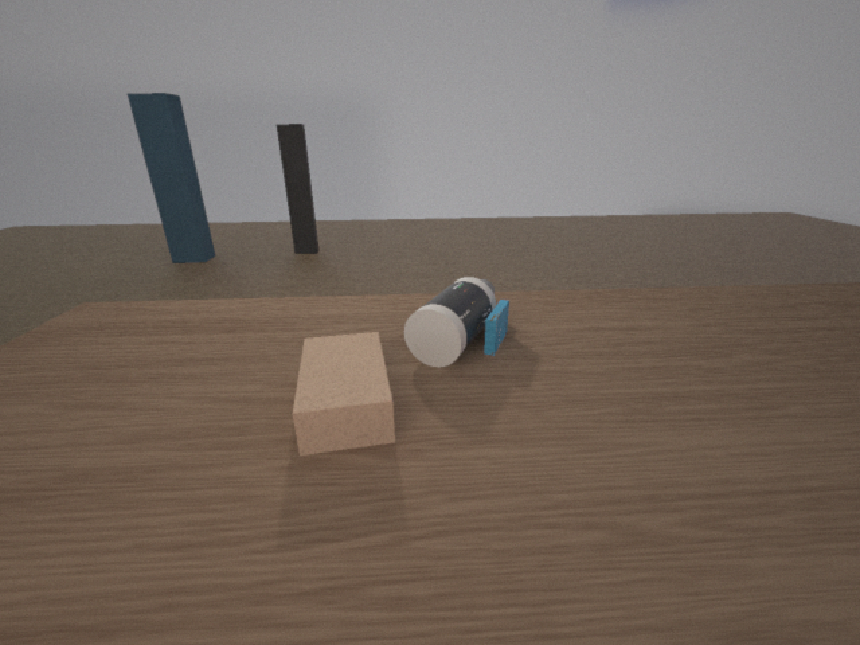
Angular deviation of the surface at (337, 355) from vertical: 90 deg
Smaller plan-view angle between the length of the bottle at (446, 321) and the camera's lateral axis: 64 deg
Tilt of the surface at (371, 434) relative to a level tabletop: 90 deg
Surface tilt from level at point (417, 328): 90 deg
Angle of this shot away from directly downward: 66 deg
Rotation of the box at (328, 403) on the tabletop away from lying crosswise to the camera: 79 deg
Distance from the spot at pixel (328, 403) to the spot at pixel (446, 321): 152 mm
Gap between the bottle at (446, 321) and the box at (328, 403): 29 mm
